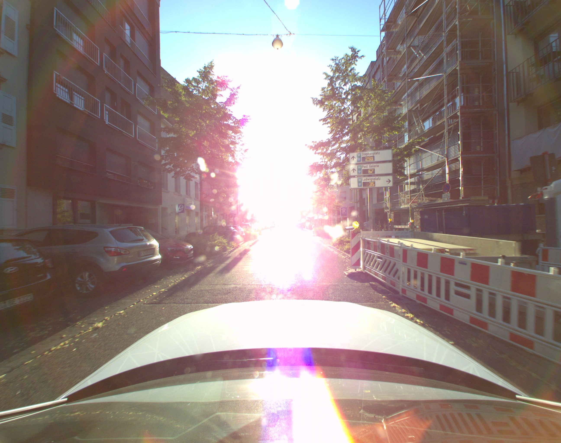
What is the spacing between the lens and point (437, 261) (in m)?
3.32

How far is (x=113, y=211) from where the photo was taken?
1606 centimetres

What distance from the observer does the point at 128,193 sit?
1348 cm

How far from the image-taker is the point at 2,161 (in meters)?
7.66

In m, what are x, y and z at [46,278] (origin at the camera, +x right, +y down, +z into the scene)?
(-4.11, 0.98, 3.62)

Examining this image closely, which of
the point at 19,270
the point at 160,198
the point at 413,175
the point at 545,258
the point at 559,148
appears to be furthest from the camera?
the point at 160,198

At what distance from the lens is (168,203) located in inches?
723

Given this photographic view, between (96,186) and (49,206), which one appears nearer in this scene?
(49,206)

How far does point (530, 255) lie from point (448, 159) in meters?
8.13

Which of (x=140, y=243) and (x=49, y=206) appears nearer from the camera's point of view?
(x=140, y=243)

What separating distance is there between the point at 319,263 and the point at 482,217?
5.02 m

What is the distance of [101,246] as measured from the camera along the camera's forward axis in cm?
467

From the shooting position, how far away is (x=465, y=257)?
3475 millimetres

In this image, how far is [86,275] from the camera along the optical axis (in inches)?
182

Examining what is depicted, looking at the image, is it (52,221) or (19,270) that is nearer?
(19,270)

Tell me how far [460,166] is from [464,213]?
21.1 feet

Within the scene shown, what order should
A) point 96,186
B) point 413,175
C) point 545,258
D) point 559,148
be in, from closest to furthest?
point 545,258, point 559,148, point 96,186, point 413,175

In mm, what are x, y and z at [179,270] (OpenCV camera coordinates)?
(-3597, 1685, 7197)

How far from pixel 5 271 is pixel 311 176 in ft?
38.5

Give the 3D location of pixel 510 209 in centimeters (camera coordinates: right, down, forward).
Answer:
(641, -30, 596)

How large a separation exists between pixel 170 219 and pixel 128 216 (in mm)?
3015

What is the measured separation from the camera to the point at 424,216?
7.70m

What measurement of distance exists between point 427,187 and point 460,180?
242 cm
